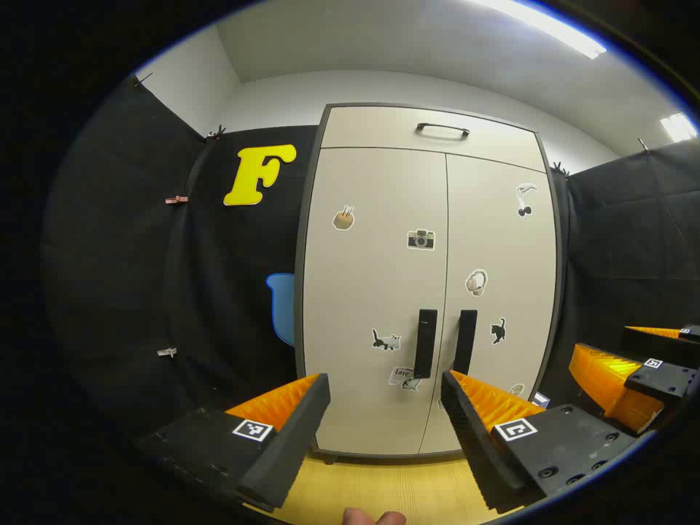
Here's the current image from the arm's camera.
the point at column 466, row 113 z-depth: 16.5 inches
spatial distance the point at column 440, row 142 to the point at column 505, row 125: 8.6 inches
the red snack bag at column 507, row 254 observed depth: not in the image
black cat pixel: column 498, row 330
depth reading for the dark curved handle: 15.8 inches
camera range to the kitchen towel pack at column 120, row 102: no kitchen towel pack in view
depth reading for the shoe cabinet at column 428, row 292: 15.7 inches
